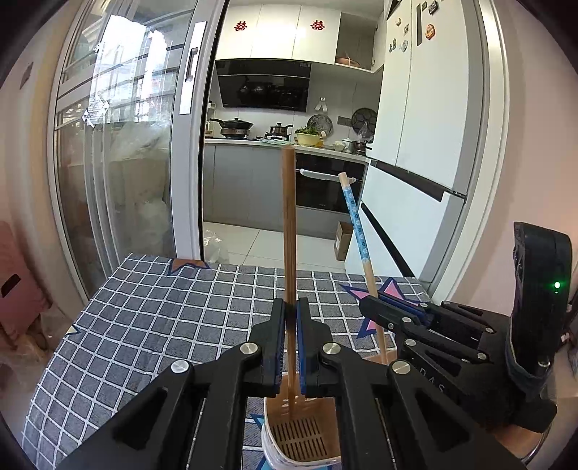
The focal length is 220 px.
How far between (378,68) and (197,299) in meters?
2.086

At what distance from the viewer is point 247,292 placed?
429 mm

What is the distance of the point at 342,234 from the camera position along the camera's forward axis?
5.268ft

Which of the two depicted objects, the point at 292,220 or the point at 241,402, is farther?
the point at 292,220

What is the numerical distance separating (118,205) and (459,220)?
951mm

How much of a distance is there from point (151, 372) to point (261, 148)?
1.754 meters

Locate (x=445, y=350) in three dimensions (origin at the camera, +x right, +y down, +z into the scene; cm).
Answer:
(9.3, 6.2, 10.1)

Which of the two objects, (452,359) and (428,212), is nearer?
(452,359)

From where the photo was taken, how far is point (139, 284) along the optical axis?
0.392 meters

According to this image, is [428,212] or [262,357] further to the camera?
[428,212]

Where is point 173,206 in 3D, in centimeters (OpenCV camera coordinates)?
(-26.4, -9.1, 44.2)

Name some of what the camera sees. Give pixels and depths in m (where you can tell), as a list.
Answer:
- grey checked cloth (151,325): 0.308 m
- white fridge (426,144): 0.575 m
- plain brown wooden chopstick (289,224): 0.108 m
- beige slotted utensil holder (303,437): 0.183 m
- glass sliding door (126,162)

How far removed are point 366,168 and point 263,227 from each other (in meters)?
1.039

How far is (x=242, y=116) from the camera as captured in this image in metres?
1.955

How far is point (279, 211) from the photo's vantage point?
1929 mm

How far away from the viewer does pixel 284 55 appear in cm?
138.1

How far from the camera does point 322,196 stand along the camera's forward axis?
1848 millimetres

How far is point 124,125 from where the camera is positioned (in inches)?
14.34
